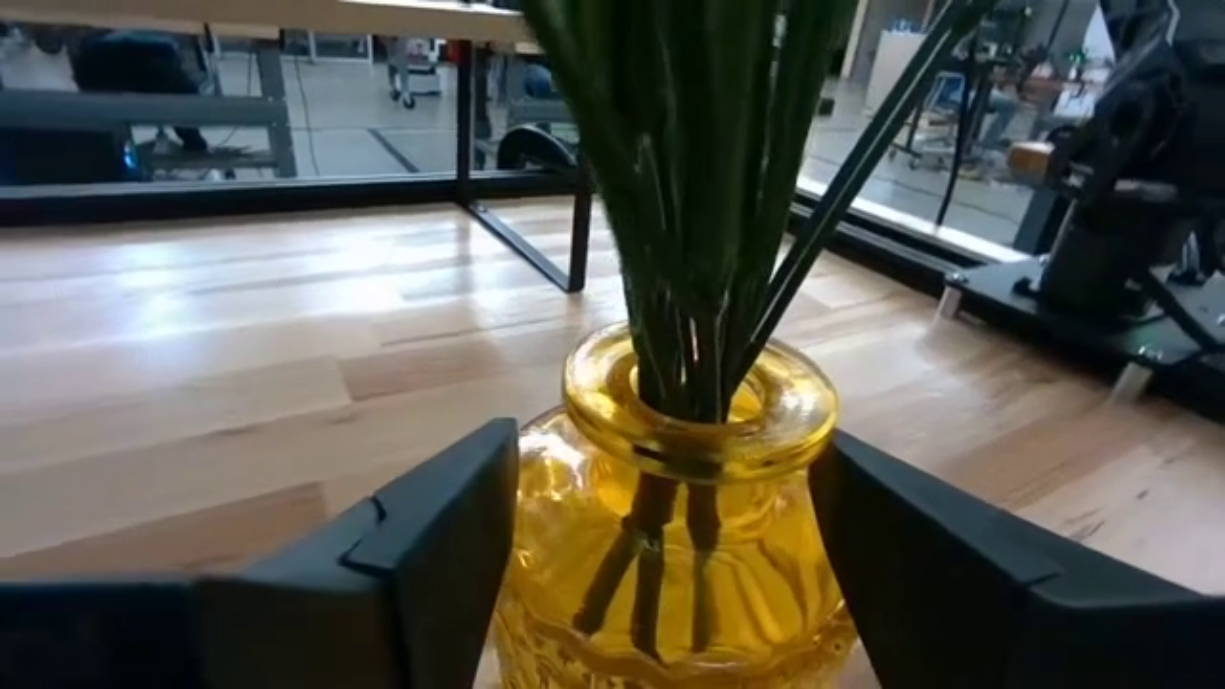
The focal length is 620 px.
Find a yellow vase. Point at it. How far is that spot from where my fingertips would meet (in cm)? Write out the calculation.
Where the fingertips would meet: pixel (674, 457), depth ≈ 11.0 cm
Yellow vase: pixel (632, 611), depth ≈ 8.9 cm
Forward = object depth - fingertip depth = 8.9 - 11.0 = -2.1 cm
Right of the fingertips ≈ -0.8 cm
Down from the fingertips ≈ 1.9 cm
Straight-line distance = sqrt(forward^2 + right^2 + down^2) = sqrt((-2.1)^2 + (-0.8)^2 + 1.9^2) = 2.9 cm
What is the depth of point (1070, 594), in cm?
5.6
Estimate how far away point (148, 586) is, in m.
0.035
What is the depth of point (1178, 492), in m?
0.254
